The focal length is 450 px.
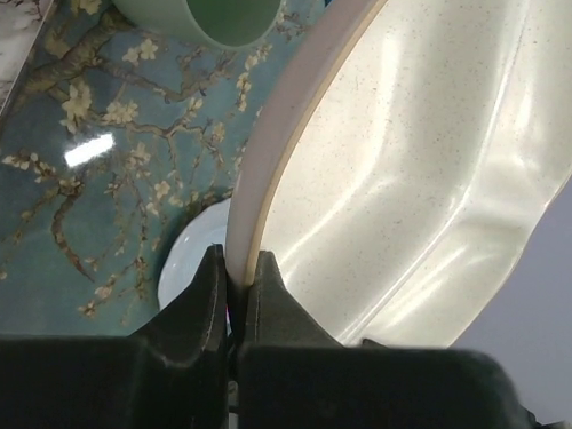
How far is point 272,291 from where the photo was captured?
10.4 centimetres

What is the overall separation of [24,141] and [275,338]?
274 mm

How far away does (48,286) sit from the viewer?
0.330 metres

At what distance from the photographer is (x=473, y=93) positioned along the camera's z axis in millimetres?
190

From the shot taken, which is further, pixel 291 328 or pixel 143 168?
pixel 143 168

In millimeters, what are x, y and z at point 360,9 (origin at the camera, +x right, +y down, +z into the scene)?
(17, -46, 99)

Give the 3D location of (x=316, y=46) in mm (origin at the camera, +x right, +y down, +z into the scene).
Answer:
(7, -40, 105)

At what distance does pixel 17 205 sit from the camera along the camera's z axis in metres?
0.292

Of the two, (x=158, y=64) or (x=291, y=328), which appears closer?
(x=291, y=328)

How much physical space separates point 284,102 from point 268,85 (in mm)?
344

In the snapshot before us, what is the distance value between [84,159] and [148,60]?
0.288 ft

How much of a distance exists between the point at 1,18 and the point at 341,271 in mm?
246

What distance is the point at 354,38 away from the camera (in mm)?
98

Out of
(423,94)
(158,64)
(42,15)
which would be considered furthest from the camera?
(158,64)

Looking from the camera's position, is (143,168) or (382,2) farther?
(143,168)

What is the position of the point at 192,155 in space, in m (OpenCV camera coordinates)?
(-0.082, -0.052, 0.390)

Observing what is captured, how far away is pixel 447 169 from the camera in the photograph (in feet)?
0.675

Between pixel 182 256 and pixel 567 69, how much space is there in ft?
1.039

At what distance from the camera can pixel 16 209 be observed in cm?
29.2

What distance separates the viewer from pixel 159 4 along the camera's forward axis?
23.9cm

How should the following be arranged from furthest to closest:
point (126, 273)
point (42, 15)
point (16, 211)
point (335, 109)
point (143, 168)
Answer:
1. point (126, 273)
2. point (143, 168)
3. point (16, 211)
4. point (42, 15)
5. point (335, 109)

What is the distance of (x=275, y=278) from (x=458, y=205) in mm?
135

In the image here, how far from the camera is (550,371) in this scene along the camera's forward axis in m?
0.631
